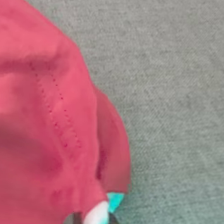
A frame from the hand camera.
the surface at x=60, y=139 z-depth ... 111 mm
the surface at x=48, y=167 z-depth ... 104 mm
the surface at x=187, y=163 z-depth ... 118 mm
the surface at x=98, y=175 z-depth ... 100 mm
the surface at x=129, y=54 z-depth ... 155 mm
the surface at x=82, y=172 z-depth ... 102 mm
